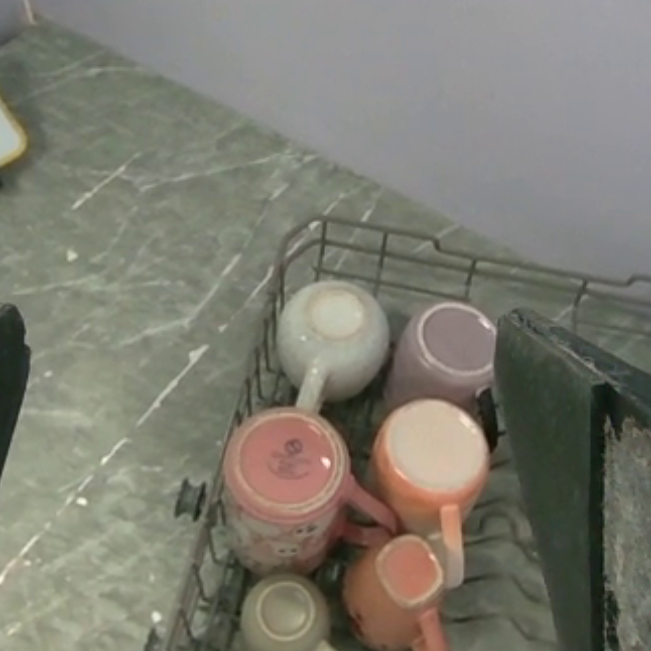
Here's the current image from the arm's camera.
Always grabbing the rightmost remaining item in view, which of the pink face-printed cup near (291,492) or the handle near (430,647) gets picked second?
the pink face-printed cup

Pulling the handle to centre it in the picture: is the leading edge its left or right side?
left

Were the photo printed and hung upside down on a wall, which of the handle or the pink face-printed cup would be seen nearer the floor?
the pink face-printed cup

